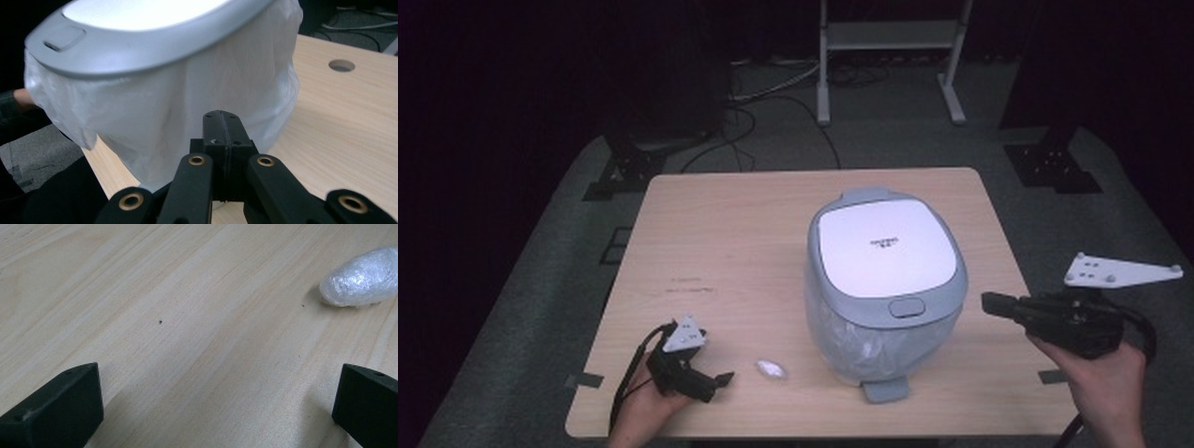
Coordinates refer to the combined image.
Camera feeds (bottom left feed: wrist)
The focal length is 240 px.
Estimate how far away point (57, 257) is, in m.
0.139
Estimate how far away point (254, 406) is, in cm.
9.9
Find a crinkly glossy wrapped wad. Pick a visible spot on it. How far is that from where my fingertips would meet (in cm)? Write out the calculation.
Where the fingertips would meet: at (216, 371), depth ≈ 11.4 cm
Crinkly glossy wrapped wad: at (374, 275), depth ≈ 11.0 cm
Ahead = object depth - fingertip depth = 11.0 - 11.4 = -0.4 cm
Right of the fingertips ≈ 7.3 cm
Down from the fingertips ≈ -4.5 cm
Straight-line distance = √(ahead² + right² + down²) = √((-0.4)² + 7.3² + (-4.5)²) = 8.6 cm
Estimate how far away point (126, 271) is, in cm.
13.3
